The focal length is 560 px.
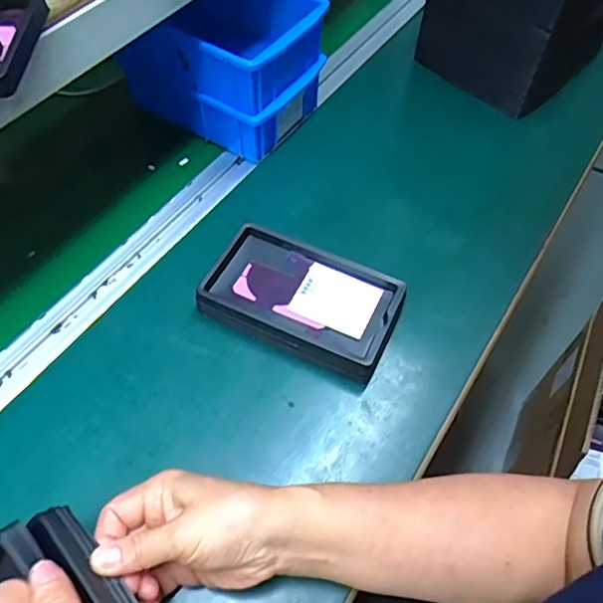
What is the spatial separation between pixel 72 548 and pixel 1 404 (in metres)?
0.18

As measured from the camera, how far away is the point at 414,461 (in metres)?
0.44

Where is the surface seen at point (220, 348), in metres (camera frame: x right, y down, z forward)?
(-0.069, 0.040, 0.477)

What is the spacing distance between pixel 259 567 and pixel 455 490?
0.14 meters

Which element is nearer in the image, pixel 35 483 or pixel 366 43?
pixel 35 483

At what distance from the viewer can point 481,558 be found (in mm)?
353

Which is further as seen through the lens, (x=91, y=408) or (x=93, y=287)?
(x=93, y=287)

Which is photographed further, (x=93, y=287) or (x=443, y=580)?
(x=93, y=287)

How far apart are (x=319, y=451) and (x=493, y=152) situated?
0.52 m

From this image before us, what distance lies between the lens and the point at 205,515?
0.33 metres

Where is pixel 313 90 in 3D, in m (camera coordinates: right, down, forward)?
(0.013, -0.229, 0.612)

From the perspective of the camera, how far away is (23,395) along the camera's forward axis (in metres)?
0.46

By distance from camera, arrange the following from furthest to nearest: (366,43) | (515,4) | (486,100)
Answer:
(366,43) → (486,100) → (515,4)

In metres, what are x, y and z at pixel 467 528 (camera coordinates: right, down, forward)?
(0.104, 0.143, 0.354)

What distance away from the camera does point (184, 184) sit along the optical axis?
0.60m

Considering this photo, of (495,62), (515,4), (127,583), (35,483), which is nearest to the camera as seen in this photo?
(127,583)

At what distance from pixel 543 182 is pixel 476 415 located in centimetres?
76.0

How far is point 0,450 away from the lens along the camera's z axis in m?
0.43

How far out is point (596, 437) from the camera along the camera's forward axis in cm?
84.4

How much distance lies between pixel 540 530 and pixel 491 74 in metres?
0.47

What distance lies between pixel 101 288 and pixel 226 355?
143mm

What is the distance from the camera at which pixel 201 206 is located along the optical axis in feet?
1.91

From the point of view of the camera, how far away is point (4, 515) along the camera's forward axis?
1.309 feet
